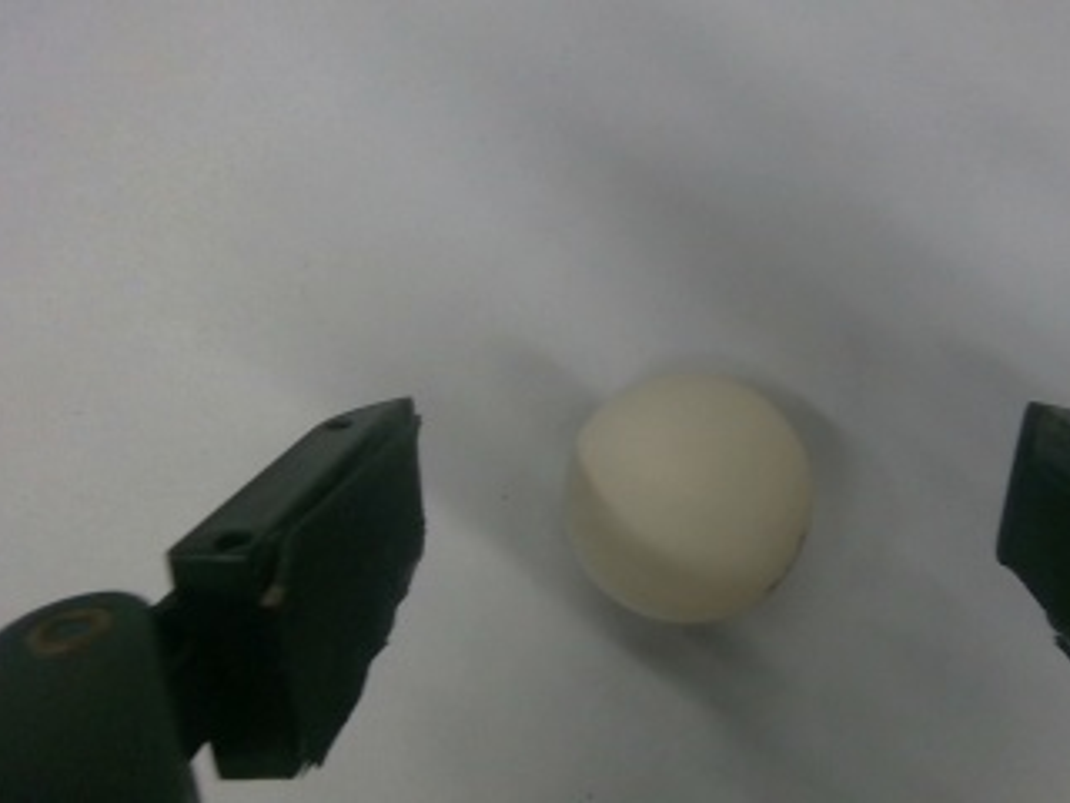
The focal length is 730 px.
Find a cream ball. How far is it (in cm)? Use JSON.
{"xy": [690, 496], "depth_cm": 10.2}
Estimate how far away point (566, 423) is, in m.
0.139
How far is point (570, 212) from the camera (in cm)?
14.3
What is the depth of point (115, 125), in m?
0.143
